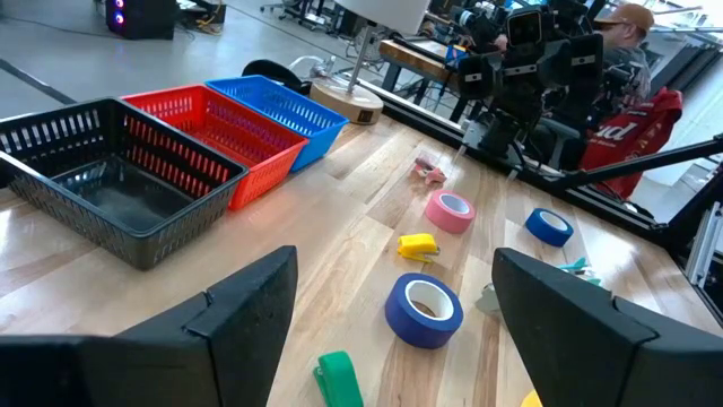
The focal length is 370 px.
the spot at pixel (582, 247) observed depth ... 56.8 cm
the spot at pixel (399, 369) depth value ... 27.2 cm
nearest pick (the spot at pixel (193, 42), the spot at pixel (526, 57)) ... the spot at pixel (526, 57)
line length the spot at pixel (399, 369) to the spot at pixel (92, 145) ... 33.0 cm
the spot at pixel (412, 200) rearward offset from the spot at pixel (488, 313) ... 14.0 cm
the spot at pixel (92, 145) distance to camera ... 32.8 cm
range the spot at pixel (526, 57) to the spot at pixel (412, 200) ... 27.2 cm
